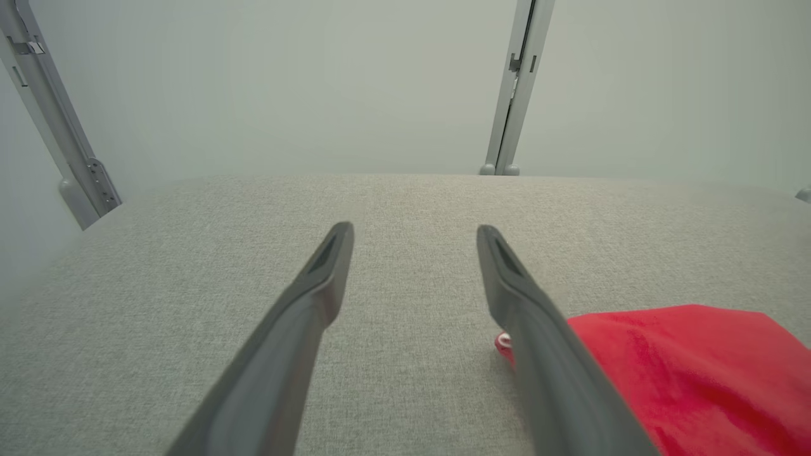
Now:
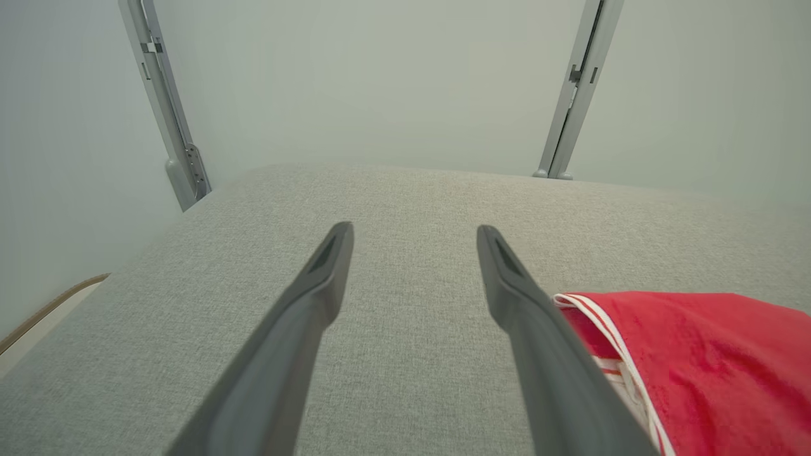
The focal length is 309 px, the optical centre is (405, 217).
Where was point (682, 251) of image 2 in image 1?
[635, 250]
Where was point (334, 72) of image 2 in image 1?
[254, 68]
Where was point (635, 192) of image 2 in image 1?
[581, 185]
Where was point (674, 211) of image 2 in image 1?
[621, 204]
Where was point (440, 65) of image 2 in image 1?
[373, 57]
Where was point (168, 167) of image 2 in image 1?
[63, 188]
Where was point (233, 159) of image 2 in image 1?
[147, 173]
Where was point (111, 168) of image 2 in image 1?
out of view
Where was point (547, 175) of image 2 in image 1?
[494, 169]
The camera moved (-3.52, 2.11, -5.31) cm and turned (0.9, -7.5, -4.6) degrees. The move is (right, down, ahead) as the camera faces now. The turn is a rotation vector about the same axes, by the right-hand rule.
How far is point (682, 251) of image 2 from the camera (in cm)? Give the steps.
In image 1: (635, 250)
Lens distortion: too large to triangulate
Estimated depth ~ 32.3 cm
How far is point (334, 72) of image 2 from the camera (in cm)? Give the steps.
In image 1: (254, 68)
Lens distortion: small
Corrected for the turn = (254, 68) rotated by (-0.9, 7.5, 4.6) degrees = (313, 72)
Shift in x = 313 - 334 = -21 px
Pixels from centre = 313 - 405 = -92 px
Depth = (focal length * move right - pixels from centre * move ahead) / shift = (309 * (-3.52) - (-92) * (-5.31)) / (-21) = (-1087.68 - 488.52) / (-21) = -1576.2 / (-21) = 75.1 cm
